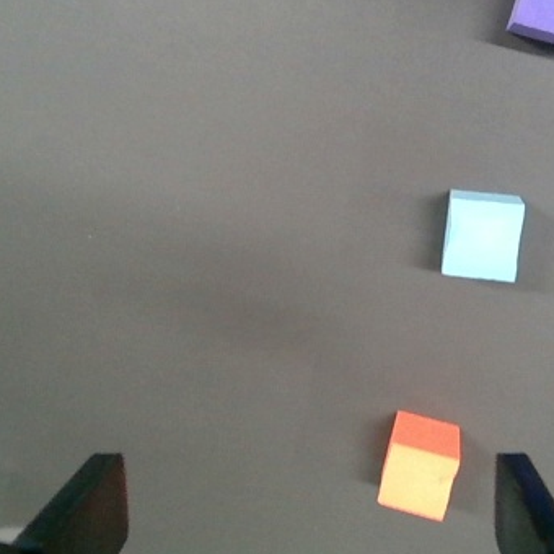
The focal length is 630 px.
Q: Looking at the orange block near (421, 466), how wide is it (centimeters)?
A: 6.0 centimeters
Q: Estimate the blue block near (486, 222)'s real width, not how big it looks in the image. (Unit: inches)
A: 2.2 inches
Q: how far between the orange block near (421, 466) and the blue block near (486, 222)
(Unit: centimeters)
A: 22.1 centimeters
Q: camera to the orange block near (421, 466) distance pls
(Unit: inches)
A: 21.5 inches
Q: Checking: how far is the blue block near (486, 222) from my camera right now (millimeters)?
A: 491 millimeters
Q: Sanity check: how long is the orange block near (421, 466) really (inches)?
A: 3.3 inches
